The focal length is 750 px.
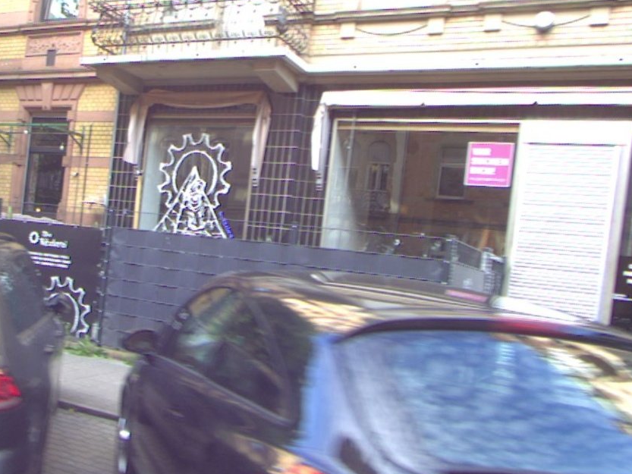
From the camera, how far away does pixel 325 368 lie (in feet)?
6.99

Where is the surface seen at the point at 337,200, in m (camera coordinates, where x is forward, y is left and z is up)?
(12.27, -0.30, 0.56)

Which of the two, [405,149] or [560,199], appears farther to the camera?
[405,149]

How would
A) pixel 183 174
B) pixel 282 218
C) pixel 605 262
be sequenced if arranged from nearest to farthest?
pixel 605 262 → pixel 282 218 → pixel 183 174

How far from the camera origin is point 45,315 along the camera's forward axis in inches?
177

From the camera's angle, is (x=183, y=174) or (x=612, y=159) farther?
(x=183, y=174)

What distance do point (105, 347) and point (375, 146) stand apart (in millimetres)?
6618

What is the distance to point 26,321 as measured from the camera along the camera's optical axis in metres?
3.53

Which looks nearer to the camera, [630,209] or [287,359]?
[287,359]

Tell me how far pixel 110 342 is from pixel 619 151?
6.97 m

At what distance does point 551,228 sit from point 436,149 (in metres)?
5.99

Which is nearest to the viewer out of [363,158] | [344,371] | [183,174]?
[344,371]

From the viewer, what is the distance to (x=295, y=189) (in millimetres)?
12032

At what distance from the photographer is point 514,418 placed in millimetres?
2308

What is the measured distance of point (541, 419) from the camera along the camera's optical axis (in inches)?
88.2

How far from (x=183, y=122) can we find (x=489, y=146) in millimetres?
4947

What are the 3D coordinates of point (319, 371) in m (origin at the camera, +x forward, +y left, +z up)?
(2.09, -0.01, -0.36)

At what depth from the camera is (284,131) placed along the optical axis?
12154 mm

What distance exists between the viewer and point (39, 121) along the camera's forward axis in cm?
1438

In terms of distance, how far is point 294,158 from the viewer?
1199 cm

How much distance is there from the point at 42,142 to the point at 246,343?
1361 cm

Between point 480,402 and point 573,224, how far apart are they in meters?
8.20

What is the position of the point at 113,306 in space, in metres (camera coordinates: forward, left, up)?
(8.84, 2.46, -0.81)
